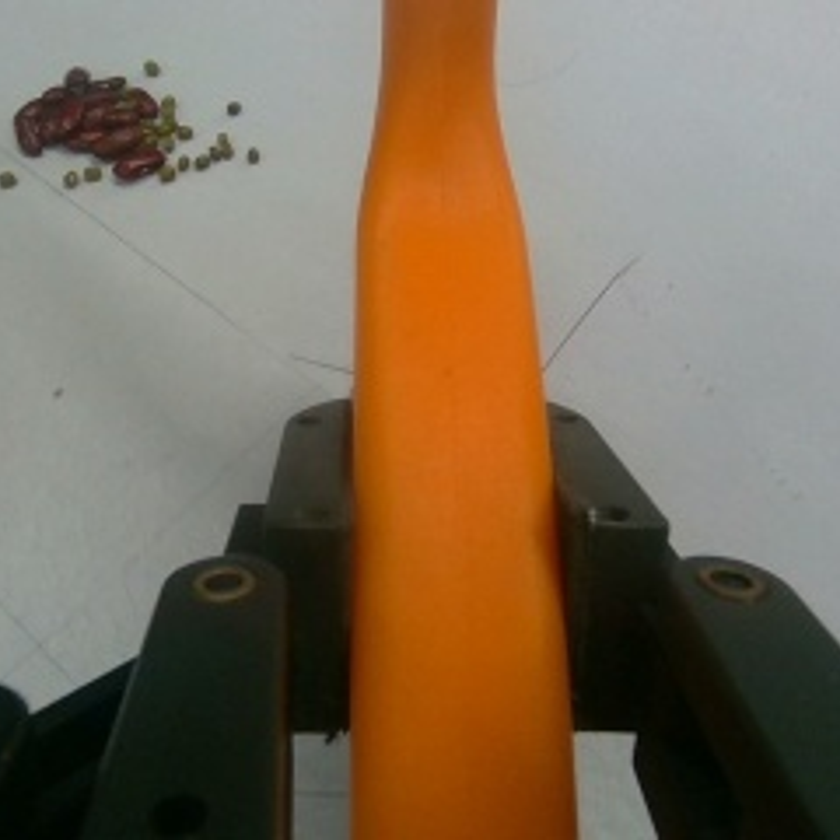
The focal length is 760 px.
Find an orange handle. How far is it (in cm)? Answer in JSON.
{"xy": [463, 761], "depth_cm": 7.2}
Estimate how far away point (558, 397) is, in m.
0.21
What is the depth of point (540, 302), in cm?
22.2
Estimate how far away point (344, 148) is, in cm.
25.3
